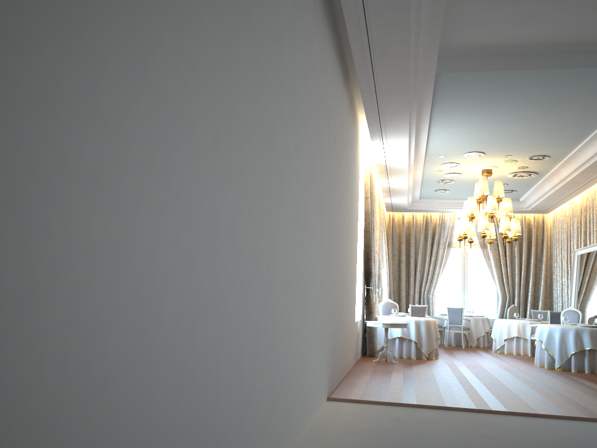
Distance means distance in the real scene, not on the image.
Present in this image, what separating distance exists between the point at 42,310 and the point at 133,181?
0.58 metres

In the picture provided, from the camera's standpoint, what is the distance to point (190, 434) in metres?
2.32

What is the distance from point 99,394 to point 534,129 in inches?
382

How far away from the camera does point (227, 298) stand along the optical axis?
277 centimetres

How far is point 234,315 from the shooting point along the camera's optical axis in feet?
9.49

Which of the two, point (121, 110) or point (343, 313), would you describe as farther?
point (343, 313)

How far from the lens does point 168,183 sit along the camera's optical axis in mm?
2069

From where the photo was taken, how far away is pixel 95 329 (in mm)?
1595

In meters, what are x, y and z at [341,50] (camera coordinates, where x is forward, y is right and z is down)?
(7.20, 0.57, -2.29)

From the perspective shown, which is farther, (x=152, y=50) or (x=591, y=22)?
(x=591, y=22)

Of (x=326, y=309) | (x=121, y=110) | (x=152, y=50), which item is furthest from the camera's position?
(x=326, y=309)

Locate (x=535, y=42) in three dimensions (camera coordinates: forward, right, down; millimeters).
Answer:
(7048, 3073, -2346)

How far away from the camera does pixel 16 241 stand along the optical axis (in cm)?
127

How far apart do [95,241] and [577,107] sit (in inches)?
346

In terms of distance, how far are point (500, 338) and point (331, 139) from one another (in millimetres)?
9507

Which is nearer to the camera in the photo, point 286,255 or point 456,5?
point 286,255

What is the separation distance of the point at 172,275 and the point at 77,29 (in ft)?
3.17

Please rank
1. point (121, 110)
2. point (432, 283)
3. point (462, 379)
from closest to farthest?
point (121, 110) < point (462, 379) < point (432, 283)

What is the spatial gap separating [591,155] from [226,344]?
1001 centimetres

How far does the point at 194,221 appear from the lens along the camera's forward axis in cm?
232

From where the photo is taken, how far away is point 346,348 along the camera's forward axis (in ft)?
27.7

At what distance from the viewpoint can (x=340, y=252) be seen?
7518 mm

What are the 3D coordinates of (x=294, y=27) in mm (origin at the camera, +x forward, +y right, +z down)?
(4259, -33, -1534)
